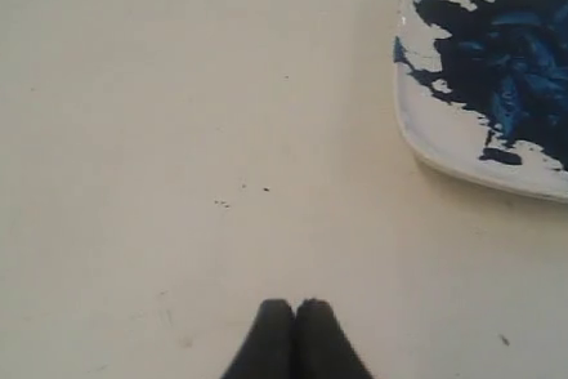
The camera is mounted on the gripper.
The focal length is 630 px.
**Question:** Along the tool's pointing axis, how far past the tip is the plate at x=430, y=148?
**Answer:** 18.9 cm along the approach axis.

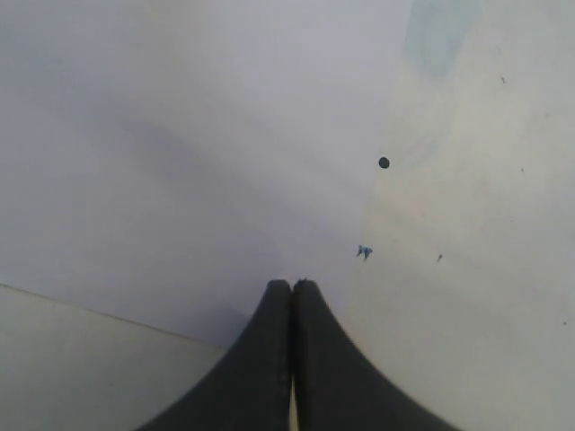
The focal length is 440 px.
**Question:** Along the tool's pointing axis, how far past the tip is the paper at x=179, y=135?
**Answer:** 2.6 cm along the approach axis.

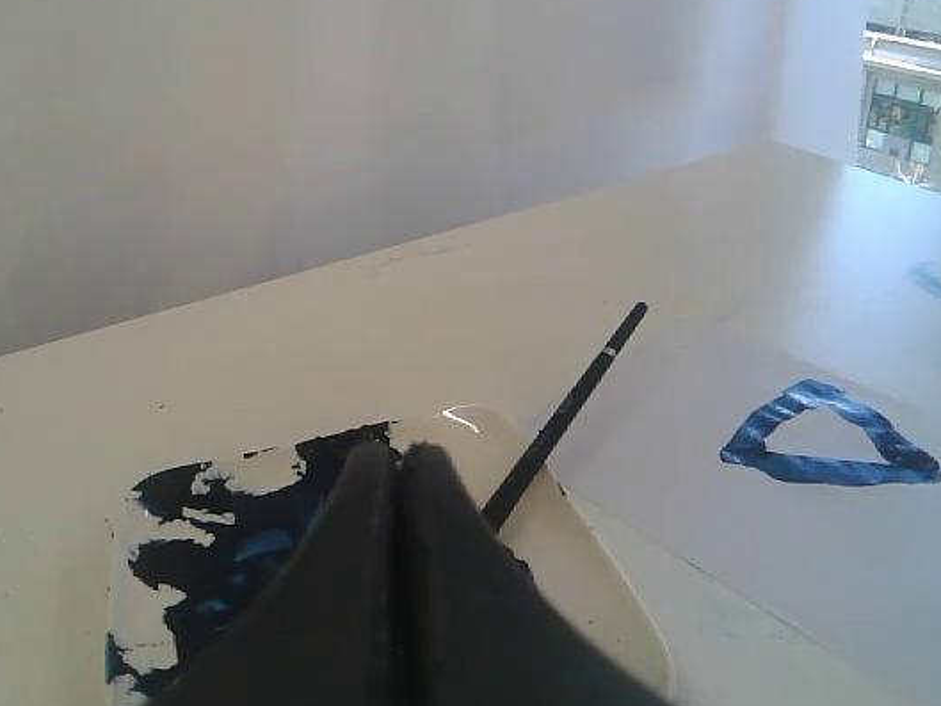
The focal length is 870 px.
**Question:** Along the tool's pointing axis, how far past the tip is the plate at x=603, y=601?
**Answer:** 23.2 cm along the approach axis.

